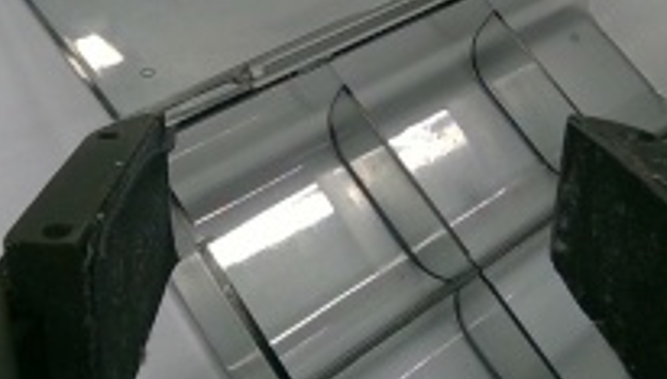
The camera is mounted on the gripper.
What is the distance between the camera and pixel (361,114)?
7.3 inches

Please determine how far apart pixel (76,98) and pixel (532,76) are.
5.8 inches

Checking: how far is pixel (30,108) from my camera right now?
7.5 inches

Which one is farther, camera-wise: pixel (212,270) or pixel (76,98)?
pixel (76,98)

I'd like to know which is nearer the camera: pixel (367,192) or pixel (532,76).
pixel (367,192)

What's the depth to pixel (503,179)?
8.6 inches

